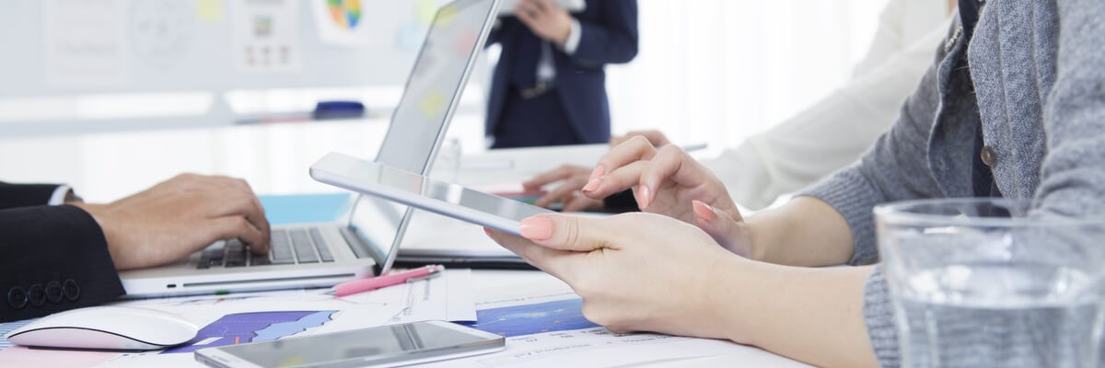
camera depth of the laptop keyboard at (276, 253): 121 cm
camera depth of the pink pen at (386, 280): 108 cm
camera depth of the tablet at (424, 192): 89 cm
